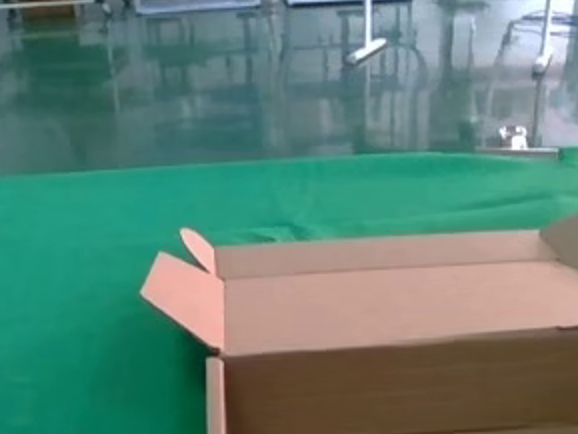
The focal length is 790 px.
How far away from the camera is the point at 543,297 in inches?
18.07

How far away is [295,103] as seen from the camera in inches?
144.93

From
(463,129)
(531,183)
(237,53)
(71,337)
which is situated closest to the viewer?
(71,337)

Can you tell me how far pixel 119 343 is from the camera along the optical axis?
508mm

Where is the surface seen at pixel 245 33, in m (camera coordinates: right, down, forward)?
(-0.273, -1.111, 4.922)

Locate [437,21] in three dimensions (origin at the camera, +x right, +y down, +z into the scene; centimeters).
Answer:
(90.7, -119.5, 502.5)

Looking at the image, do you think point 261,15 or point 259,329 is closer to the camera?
point 259,329

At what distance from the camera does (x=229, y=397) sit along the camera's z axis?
0.39 m

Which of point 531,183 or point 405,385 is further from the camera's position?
point 531,183

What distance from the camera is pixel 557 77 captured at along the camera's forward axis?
3.93 meters

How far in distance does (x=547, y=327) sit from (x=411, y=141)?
9.270 feet

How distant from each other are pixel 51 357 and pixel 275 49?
418.8 cm

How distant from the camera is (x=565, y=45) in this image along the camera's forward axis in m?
4.41

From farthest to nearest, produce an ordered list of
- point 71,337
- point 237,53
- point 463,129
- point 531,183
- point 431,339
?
point 237,53 > point 463,129 > point 531,183 > point 71,337 > point 431,339

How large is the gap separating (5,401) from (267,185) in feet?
1.24

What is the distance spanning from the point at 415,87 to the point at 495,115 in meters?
0.53

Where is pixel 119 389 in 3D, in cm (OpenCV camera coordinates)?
(-10.2, 10.3, 45.9)

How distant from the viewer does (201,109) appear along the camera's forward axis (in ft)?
12.03

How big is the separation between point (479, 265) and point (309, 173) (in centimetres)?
30.6

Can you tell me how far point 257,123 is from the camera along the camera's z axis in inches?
135.80

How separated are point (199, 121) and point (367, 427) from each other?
3182 millimetres

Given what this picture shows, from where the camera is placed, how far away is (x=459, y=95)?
3.72 meters

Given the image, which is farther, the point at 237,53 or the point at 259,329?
the point at 237,53
